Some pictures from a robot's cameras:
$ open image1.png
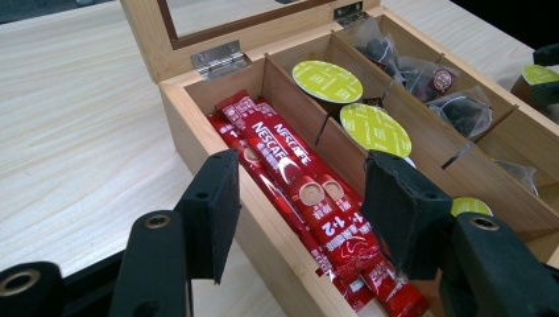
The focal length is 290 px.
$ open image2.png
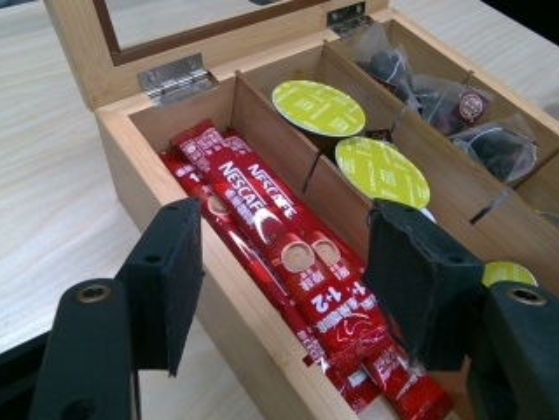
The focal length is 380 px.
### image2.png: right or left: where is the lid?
Left

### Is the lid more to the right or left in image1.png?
Left

